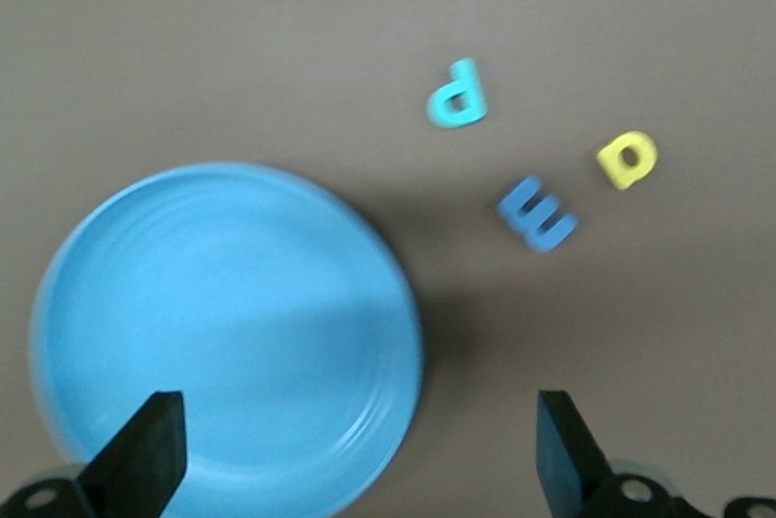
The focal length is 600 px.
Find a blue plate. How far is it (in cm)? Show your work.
Location: (230, 285)
Opposite edges: (77, 228), (384, 468)
Size in the image = sqrt((384 - 77)^2 + (468 - 228)^2) = 390 px
Real size: about 19.9 cm
Depth = focal length * real size / size in the image = 600 * 19.9 / 390 = 30.6 cm
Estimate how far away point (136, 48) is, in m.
0.311
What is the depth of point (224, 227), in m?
0.313
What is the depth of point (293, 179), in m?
0.315
